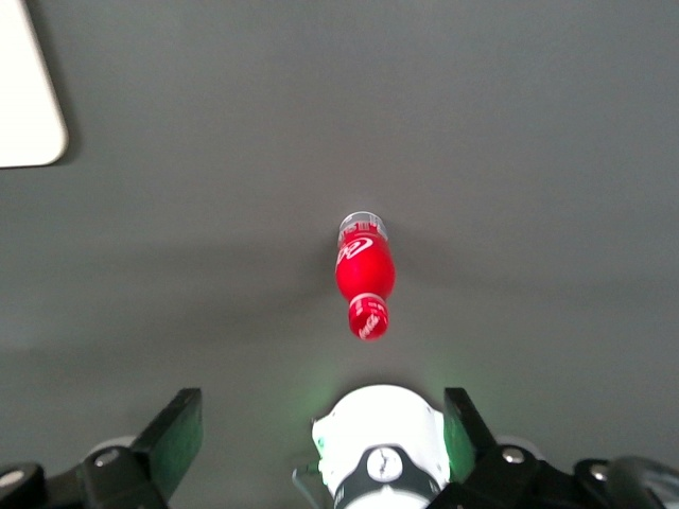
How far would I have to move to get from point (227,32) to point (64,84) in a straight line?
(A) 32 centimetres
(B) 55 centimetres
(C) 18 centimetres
C
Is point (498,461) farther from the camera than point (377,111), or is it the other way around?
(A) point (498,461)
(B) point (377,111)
B
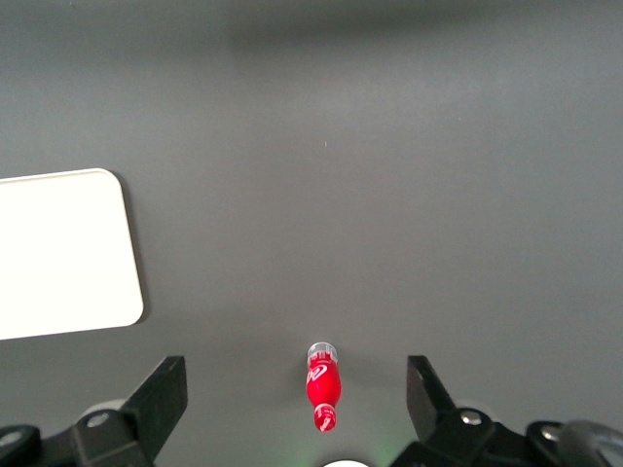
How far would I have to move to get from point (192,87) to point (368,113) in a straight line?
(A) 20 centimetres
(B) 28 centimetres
B
